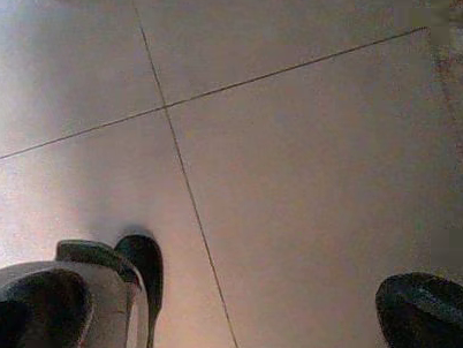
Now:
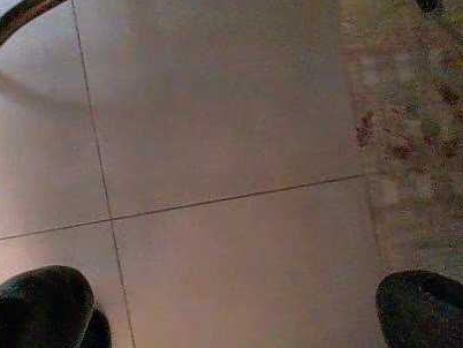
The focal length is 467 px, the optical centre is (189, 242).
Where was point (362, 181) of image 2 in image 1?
[426, 34]
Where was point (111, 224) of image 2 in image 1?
[165, 111]
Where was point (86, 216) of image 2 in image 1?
[140, 106]
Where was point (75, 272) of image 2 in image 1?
on the gripper
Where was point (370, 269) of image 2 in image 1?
[442, 128]
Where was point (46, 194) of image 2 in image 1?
[97, 89]
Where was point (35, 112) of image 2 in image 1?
[74, 5]
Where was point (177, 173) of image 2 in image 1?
[227, 50]
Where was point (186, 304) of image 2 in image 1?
[251, 185]
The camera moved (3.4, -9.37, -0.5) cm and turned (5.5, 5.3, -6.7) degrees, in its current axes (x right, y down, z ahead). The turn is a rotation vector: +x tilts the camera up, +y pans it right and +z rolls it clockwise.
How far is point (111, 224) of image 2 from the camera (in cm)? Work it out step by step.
Match in image 1: (165, 111)
Lens distortion: small
With the camera's turn undone = (165, 111) rotated by (-5.5, -5.3, 6.7) degrees = (135, 153)
Disparity in y = 153 - 224 = -71 px
Pixels from centre = 153 - 242 = -89 px
Depth = (focal length · move down - pixels from centre · move ahead) / disparity = (467 · (-9.37) - (-89) · (-0.5)) / (-71) = (-4375.79 - 44.5) / (-71) = -4420.29 / (-71) = 62.3 cm
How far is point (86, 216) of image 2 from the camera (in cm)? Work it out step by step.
Match in image 1: (140, 106)
Lens distortion: small
With the camera's turn undone = (140, 106) rotated by (-5.5, -5.3, 6.7) degrees = (111, 145)
Disparity in y = 145 - 216 = -71 px
Pixels from centre = 145 - 242 = -97 px
Depth = (focal length · move down - pixels from centre · move ahead) / disparity = (467 · (-9.37) - (-97) · (-0.5)) / (-71) = (-4375.79 - 48.5) / (-71) = -4424.29 / (-71) = 62.3 cm
